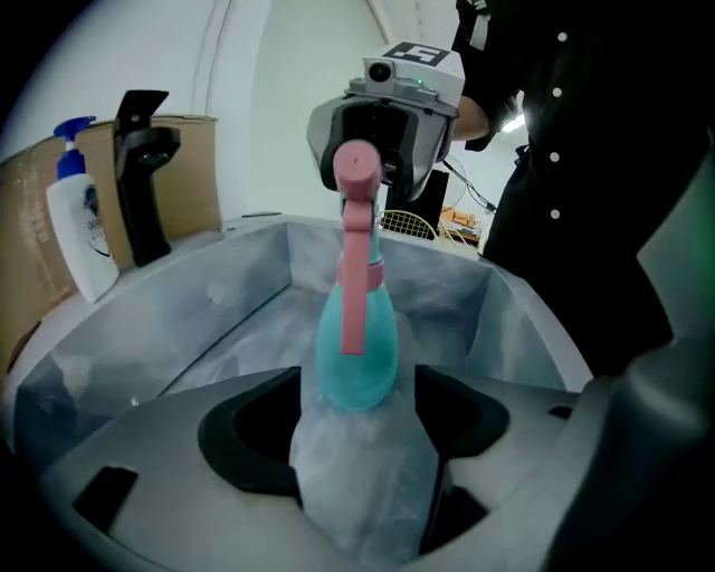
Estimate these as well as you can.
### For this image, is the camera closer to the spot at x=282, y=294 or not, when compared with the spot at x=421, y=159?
no

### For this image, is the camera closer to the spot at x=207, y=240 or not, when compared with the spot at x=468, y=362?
yes

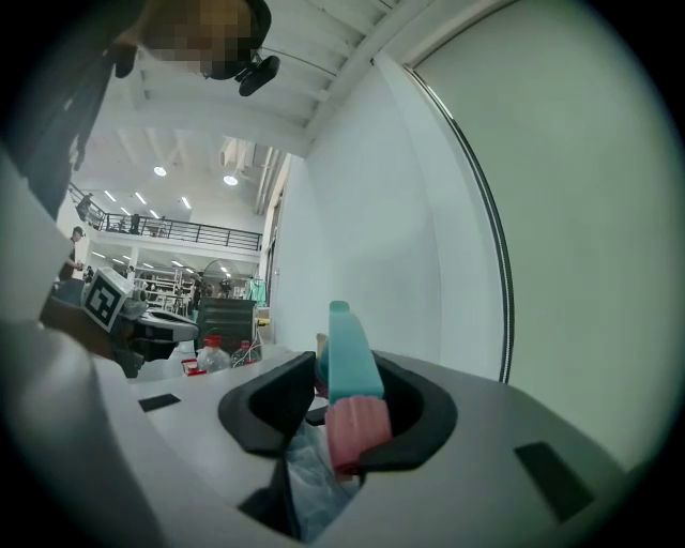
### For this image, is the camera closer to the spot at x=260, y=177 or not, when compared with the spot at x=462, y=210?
no

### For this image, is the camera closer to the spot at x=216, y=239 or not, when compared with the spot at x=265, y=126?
no

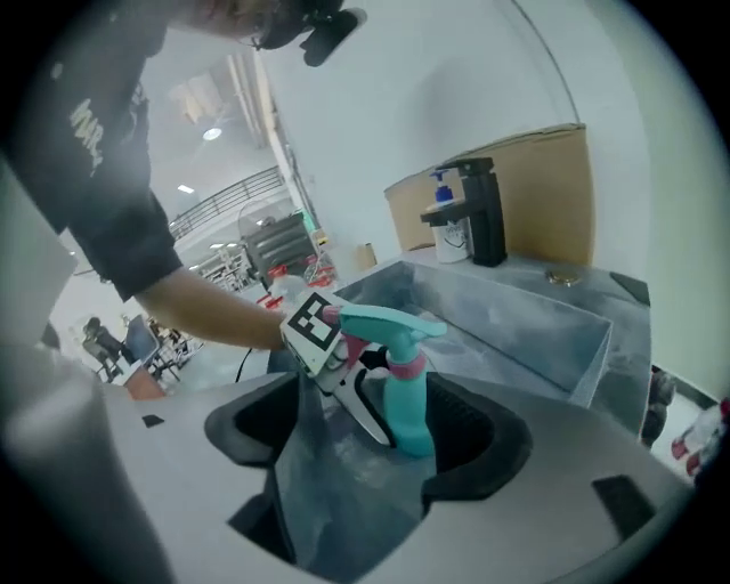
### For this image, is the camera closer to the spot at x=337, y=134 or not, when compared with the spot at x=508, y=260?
no

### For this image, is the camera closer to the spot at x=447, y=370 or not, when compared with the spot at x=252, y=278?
yes

